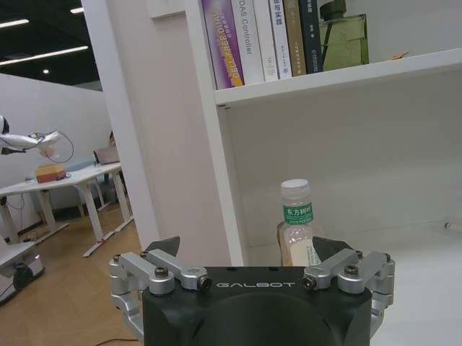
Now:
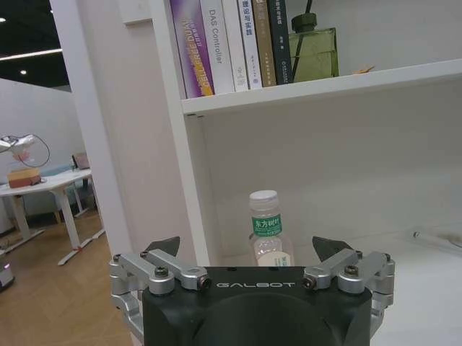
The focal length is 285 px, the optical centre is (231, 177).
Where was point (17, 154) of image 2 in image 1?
[44, 150]
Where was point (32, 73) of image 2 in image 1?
[54, 72]
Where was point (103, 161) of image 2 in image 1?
[132, 154]
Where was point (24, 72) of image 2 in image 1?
[46, 71]
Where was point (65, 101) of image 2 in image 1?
[88, 99]
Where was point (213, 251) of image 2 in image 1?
[243, 240]
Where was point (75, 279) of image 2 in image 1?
[100, 270]
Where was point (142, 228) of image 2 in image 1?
[170, 218]
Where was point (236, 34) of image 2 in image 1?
[266, 24]
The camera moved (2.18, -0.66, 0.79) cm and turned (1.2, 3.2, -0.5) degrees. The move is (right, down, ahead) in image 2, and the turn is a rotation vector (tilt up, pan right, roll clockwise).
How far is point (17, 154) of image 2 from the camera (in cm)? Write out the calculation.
In image 1: (44, 150)
Lens distortion: small
Corrected for the turn = (44, 150) rotated by (-1.2, -3.2, 0.5) degrees = (21, 153)
Disparity in x = 21 − 17 = 4 px, too small to triangulate
Estimated depth ≈ 222.5 cm
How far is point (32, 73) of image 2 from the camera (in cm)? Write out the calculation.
In image 1: (54, 72)
Lens distortion: small
Corrected for the turn = (54, 72) rotated by (-1.2, -3.2, 0.5) degrees = (34, 73)
Disparity in x = 34 − 32 = 2 px, too small to triangulate
Estimated depth ≈ 521.0 cm
